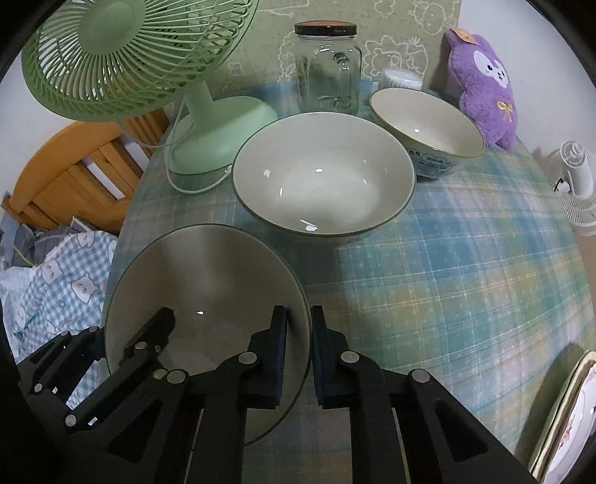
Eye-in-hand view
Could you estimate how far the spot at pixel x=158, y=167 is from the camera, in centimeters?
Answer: 27.0 cm
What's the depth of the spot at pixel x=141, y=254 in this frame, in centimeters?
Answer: 11.8 cm
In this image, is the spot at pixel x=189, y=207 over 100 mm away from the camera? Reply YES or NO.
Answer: YES
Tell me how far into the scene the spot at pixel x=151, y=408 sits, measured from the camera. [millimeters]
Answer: 48 mm
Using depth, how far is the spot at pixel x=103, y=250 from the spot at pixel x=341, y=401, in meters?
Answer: 0.734 m
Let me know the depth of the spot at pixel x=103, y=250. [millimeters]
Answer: 503 mm
